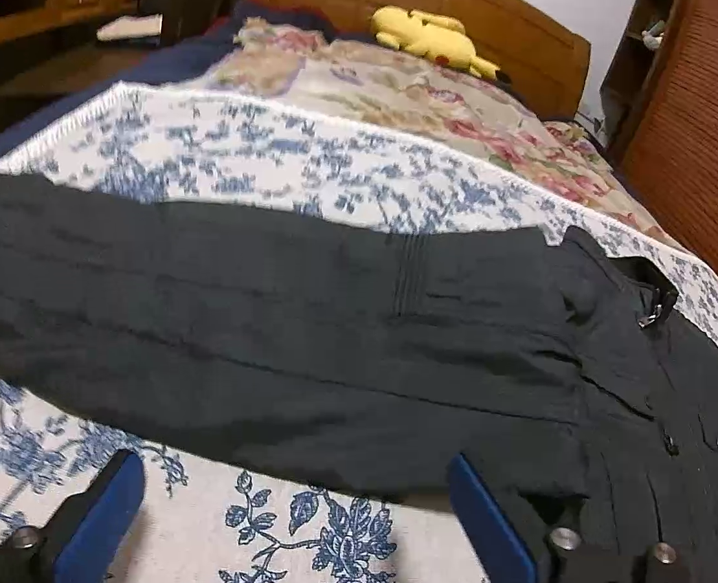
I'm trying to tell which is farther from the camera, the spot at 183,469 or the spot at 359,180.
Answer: spot at 359,180
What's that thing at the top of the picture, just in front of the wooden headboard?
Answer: A yellow plush toy
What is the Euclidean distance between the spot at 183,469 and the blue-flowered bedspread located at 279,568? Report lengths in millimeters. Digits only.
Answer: 48
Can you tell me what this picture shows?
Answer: A dark grey jacket is spread out on a blue-and-white floral cloth on a bed, with a yellow plush toy near the wooden headboard and two blue-padded gripper fingers at the bottom edge.
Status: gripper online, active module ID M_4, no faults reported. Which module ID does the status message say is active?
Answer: M_4
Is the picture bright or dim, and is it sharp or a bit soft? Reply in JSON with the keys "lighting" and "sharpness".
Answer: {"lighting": "dim", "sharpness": "a bit soft"}
